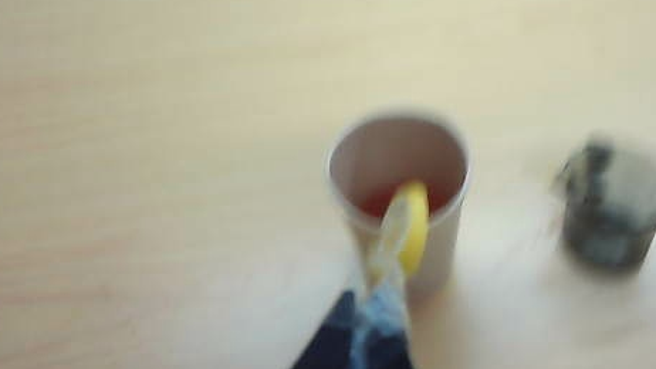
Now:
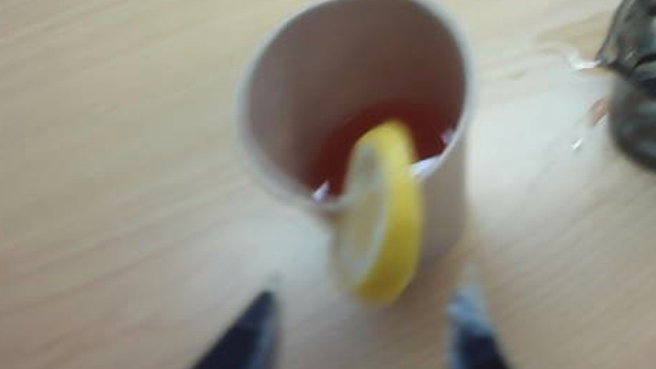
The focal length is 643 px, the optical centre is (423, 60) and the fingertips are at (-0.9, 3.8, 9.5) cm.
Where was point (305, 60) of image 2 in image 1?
[368, 146]
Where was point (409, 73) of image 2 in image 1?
[430, 165]
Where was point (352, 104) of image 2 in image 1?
[391, 177]
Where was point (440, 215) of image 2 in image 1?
[435, 256]
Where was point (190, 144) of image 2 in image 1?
[270, 187]
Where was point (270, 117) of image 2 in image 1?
[342, 173]
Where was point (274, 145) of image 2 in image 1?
[344, 188]
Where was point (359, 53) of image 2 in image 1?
[402, 147]
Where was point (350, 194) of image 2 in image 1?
[386, 223]
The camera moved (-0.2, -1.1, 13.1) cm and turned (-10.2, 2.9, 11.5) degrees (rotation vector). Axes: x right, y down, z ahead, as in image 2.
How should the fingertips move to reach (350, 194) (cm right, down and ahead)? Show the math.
Same point in image 1: (386, 223)
Lens distortion: small
With the camera's turn undone = (386, 223) rotated by (10.2, -2.9, -11.5) degrees = (376, 113)
Parallax in y = 113 - 194 = -81 px
Pixels from centre = 113 - 60 = 53 px
Depth = (focal length × move down - pixels from centre × move ahead) / parallax = (643 × (-1.1) - 53 × 13.1) / (-81) = (-707.3 - 694.3) / (-81) = -1401.6 / (-81) = 17.3 cm
Right of the camera = (x - centre x) × depth / focal length = (350 - 423) × 17.3 / 643 = -2.0 cm
Down from the camera = (y - centre y) × depth / focal length = (194 - 60) × 17.3 / 643 = 3.6 cm
From the fingertips = (right, down, depth) - fingertips = (-2.0, 3.6, 17.3) - (-0.9, 3.8, 9.5) = (-1.1, -0.2, 7.8) cm
Is that point where the fingertips would close? no
